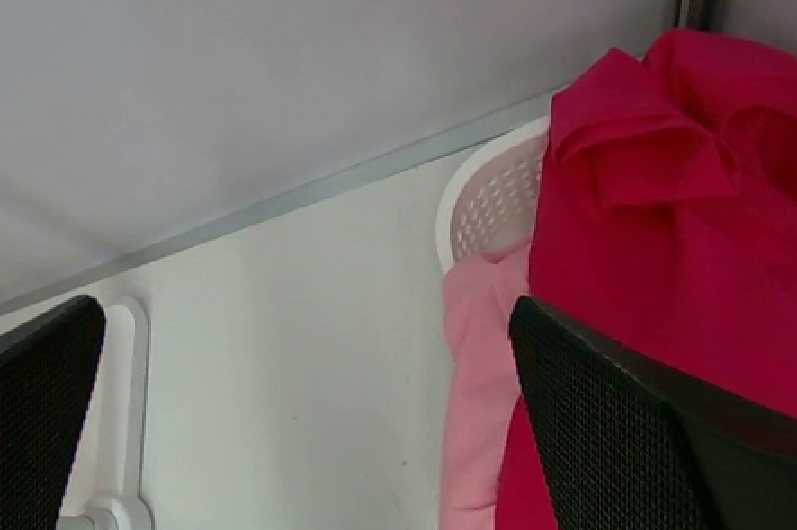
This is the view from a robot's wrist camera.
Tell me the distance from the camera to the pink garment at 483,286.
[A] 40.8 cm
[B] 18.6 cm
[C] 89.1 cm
A

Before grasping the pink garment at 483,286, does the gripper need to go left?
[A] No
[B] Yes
A

